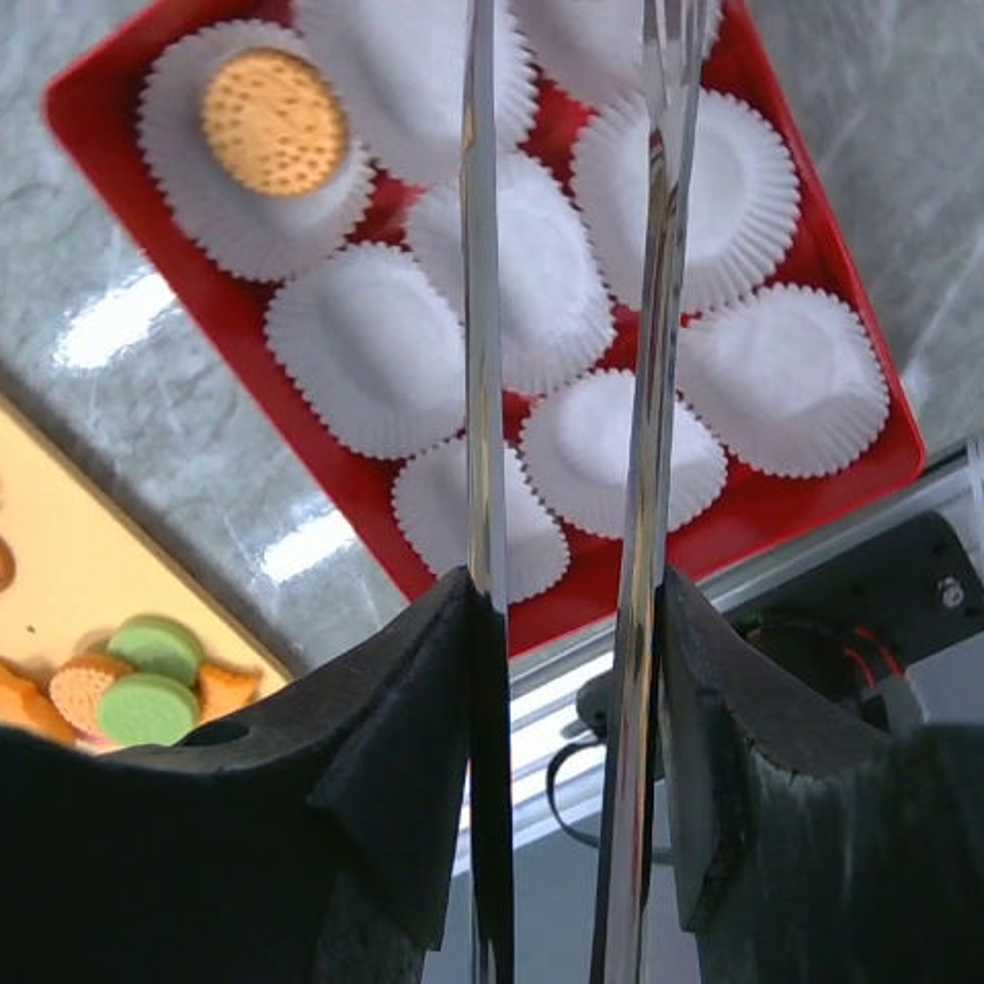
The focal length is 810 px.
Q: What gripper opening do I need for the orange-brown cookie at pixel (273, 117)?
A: around 4.9 cm
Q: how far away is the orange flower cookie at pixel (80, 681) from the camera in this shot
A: around 38.6 cm
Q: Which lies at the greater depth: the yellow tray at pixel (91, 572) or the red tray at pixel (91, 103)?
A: the yellow tray
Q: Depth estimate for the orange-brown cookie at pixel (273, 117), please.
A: around 28.1 cm
